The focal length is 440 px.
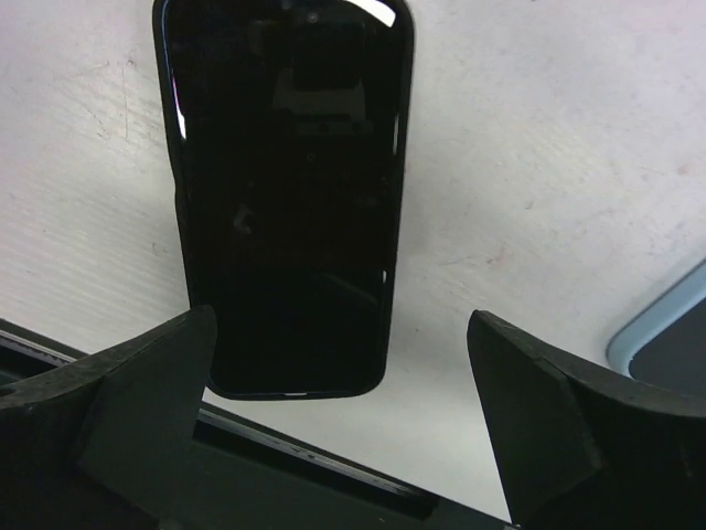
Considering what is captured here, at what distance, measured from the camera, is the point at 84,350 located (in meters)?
0.180

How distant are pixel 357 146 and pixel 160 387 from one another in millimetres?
96

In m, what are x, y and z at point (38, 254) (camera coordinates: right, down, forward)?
(-0.116, -0.003, 0.160)

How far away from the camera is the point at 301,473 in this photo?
222 millimetres

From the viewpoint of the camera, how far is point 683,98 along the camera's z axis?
0.155 metres

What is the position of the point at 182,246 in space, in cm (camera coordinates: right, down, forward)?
(-6.2, -0.6, 16.0)

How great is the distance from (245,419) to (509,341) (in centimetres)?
13.9

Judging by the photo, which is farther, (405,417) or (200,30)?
(405,417)

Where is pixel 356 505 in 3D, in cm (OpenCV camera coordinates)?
(0.3, 13.2, 23.6)

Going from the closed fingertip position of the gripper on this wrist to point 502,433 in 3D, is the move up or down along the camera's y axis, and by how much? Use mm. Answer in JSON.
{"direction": "down", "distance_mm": 27}

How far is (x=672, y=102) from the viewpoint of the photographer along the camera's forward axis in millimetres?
155

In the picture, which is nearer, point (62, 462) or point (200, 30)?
point (62, 462)

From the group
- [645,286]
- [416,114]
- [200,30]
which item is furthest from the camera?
[645,286]

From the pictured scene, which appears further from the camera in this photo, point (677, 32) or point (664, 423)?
point (677, 32)

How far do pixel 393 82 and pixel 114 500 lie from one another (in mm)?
134

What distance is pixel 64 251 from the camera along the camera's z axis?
0.525 feet

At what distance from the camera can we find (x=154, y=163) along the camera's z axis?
149 millimetres

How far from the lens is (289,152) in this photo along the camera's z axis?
148 millimetres

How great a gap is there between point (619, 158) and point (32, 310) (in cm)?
23.5

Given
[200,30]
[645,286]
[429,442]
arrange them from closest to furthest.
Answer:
[200,30], [645,286], [429,442]

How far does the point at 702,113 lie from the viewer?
15.7 centimetres

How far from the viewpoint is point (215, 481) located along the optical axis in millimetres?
217

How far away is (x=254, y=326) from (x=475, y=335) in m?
0.087

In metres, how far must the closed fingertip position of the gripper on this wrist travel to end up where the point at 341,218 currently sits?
0.037

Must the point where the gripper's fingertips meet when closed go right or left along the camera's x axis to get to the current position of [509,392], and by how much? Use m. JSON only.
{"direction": "right", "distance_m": 0.044}

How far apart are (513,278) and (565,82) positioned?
0.252ft

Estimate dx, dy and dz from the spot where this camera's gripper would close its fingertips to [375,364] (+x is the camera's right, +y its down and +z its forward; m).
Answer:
(0.014, 0.025, 0.039)
